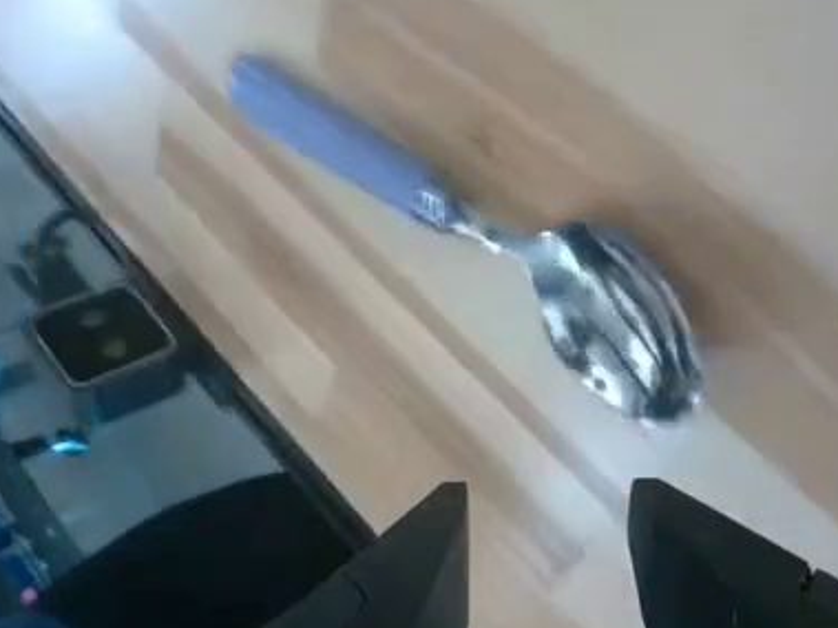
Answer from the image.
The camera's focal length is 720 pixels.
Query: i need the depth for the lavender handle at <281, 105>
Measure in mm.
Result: 199 mm from the camera.
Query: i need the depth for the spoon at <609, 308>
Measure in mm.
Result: 139 mm from the camera.
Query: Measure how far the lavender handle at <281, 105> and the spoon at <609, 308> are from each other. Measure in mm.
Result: I'd say 118 mm.
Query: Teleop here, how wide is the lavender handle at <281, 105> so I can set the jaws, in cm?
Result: 1.5 cm
